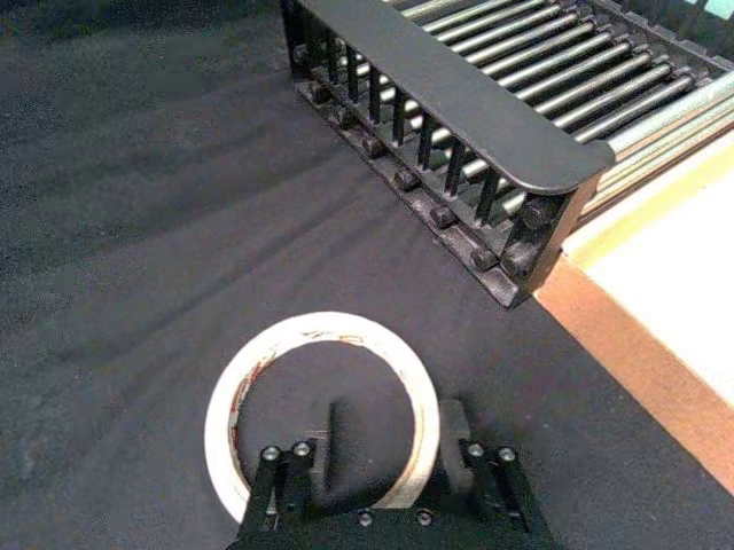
nearer of pixel <391, 148> and pixel <639, 201> ... Pixel <639, 201>
nearer of the white tape seen at <321, 327> and pixel <187, 91> ... The white tape seen at <321, 327>
nearer of pixel <65, 370> and pixel <668, 529> ... Pixel <668, 529>
pixel <657, 261> camera distance ... 22 centimeters
pixel <346, 322>–the white tape seen at <321, 327> distance ... 1 centimeter
pixel <346, 322> range from camera ... 20 centimeters
Euclidean distance pixel <657, 261> to pixel <668, 529> ... 12 centimeters
